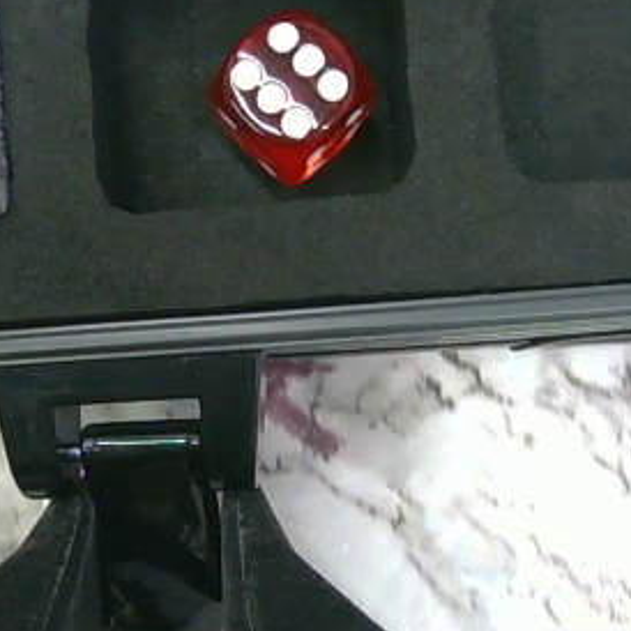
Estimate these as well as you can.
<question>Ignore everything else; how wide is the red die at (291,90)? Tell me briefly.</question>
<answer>Side to side, the width of the red die at (291,90) is about 1.9 cm.</answer>
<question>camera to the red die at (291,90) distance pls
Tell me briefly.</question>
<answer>Measured from the camera, the red die at (291,90) is 12.1 cm away.</answer>
